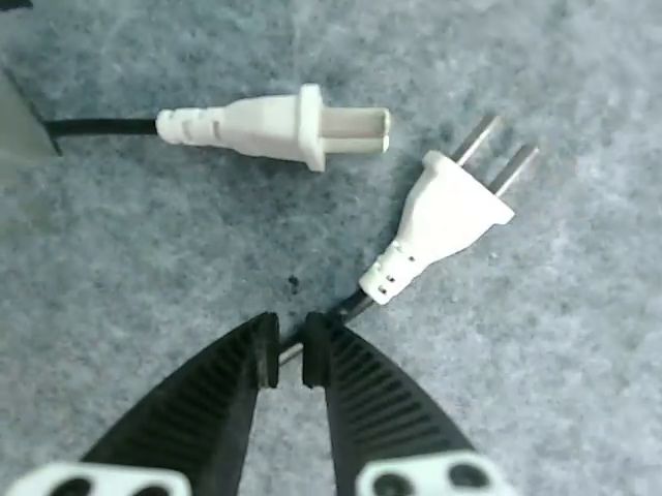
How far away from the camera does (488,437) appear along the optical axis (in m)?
0.135

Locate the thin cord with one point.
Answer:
[354,302]

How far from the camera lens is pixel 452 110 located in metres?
0.129

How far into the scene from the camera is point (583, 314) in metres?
0.129

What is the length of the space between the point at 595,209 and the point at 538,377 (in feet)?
0.160

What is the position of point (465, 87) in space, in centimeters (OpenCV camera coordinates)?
(3.9, -4.3, 12.9)

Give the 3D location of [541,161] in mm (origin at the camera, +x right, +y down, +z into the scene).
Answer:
(59, -22, 128)

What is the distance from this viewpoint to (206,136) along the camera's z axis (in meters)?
0.127

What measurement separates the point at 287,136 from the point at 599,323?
9.9 centimetres

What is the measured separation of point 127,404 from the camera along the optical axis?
0.469ft

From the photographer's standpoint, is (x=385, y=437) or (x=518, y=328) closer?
(x=385, y=437)

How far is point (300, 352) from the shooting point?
0.138 metres

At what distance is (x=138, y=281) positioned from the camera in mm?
139

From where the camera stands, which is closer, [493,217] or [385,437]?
[385,437]

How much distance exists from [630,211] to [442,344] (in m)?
0.062

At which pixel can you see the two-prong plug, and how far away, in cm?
(445, 222), 12.7 cm

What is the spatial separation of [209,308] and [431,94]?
87mm

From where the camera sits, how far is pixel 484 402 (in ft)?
0.438
